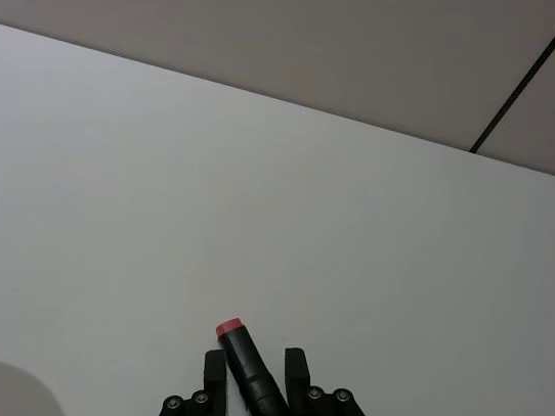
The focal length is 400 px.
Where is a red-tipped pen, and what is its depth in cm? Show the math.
Position in the image: (239, 349)
Endpoints: (240, 394), (274, 380)
Apparent size = √((274 - 240)² + (394 - 380)²) = 37 px
Real size ≈ 1.5 cm
Depth = focal length · real size / apparent size = 400 · 1.5 / 37 = 16.2 cm
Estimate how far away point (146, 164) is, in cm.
24.7
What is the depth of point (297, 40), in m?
0.27
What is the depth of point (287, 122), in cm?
26.8
